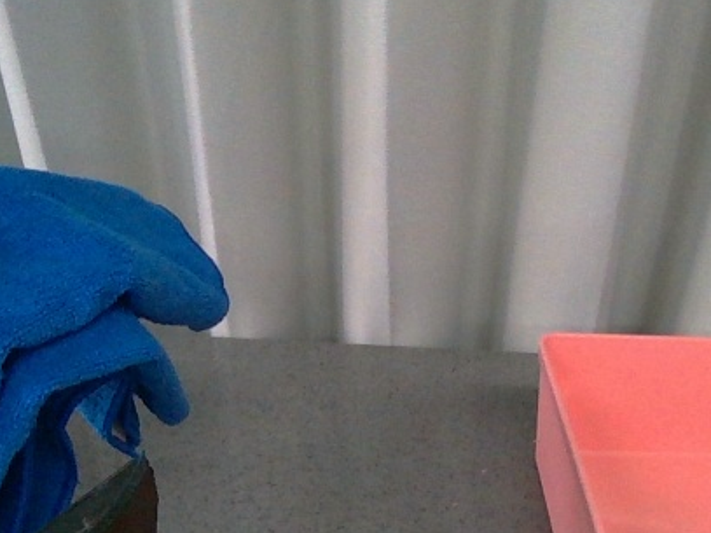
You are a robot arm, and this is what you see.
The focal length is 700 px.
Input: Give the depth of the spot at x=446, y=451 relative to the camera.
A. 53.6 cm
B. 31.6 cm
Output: A
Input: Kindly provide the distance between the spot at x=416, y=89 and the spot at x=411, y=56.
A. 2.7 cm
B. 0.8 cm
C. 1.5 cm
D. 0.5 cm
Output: A
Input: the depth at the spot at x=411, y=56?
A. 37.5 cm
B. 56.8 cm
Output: B
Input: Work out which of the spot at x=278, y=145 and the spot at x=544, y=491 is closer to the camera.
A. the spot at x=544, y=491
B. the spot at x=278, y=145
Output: A
